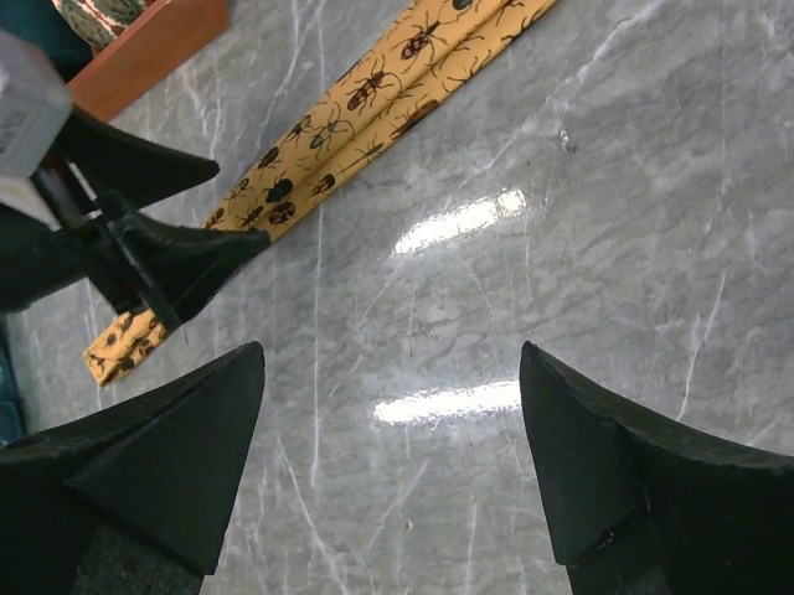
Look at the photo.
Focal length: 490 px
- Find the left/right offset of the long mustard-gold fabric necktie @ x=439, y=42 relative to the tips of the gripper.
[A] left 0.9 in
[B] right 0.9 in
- [B]
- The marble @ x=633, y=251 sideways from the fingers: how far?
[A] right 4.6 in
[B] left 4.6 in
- [A]
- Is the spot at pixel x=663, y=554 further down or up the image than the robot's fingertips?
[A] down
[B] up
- [A]
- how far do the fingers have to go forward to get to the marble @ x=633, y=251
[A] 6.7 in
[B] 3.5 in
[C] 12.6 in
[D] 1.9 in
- [B]
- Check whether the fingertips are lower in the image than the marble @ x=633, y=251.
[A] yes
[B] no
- [A]
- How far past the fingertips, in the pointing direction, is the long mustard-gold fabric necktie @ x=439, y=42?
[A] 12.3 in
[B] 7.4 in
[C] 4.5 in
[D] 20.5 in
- [B]
